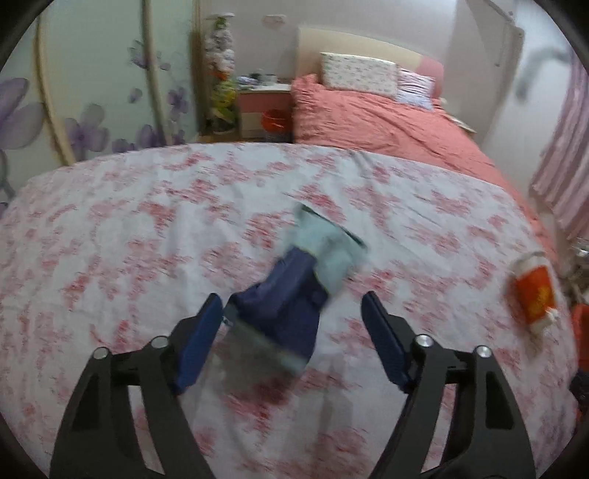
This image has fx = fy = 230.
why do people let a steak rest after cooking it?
resting helps the meat hold onto its juices when you cut it.
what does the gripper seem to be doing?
it looks like it's picking up or putting down a small object on the cloth.
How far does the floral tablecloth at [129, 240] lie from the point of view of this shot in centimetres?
approx. 17.4 cm
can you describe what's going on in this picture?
a black two-fingered gripper is over a surface covered in pale floral fabric, with a blurry purple and grey-blue object between its fingers. an orange and white item sits off to the right. behind it all there's a bed with coral bedding and some pillows, plus panels with purple flowers on the left.
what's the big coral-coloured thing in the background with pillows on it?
a bed
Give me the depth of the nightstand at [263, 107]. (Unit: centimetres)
approx. 155.5 cm
